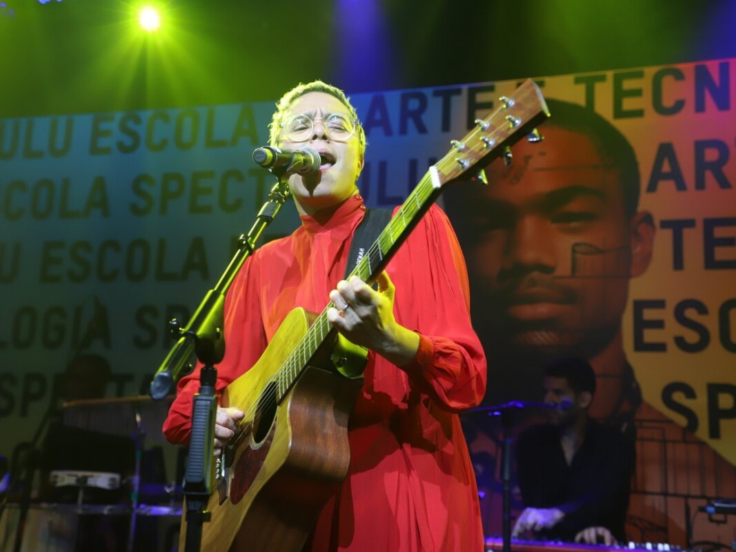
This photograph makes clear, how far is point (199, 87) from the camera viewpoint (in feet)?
18.6

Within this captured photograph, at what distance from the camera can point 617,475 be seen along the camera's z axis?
475cm

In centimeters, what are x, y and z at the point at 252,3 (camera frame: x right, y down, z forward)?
(-82, -194, 525)

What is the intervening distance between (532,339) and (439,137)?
1.54 meters

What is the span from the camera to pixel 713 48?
4.73 metres

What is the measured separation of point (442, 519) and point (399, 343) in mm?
476

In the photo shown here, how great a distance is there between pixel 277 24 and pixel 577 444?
11.6ft

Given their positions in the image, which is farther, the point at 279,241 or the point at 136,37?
the point at 136,37

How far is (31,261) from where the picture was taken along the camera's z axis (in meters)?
5.92

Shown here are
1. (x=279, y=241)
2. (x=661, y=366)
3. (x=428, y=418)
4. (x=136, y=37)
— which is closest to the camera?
(x=428, y=418)

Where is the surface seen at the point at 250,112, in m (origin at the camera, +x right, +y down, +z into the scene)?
(-0.89, -1.23, 5.58)

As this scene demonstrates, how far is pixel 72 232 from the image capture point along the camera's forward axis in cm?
584

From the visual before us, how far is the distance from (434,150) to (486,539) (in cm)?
259

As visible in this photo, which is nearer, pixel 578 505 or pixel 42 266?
pixel 578 505

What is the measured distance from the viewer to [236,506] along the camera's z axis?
6.46 feet

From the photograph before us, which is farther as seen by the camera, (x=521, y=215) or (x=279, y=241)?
(x=521, y=215)

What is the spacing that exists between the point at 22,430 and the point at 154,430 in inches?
46.0

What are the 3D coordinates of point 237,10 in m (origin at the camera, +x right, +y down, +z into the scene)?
(-0.93, -1.90, 5.29)

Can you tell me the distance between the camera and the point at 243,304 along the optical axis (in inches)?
99.6

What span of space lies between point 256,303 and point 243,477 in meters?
0.69

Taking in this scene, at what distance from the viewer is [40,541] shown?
5162mm

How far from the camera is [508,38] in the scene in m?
4.86

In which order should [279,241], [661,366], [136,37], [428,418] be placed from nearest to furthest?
[428,418]
[279,241]
[661,366]
[136,37]
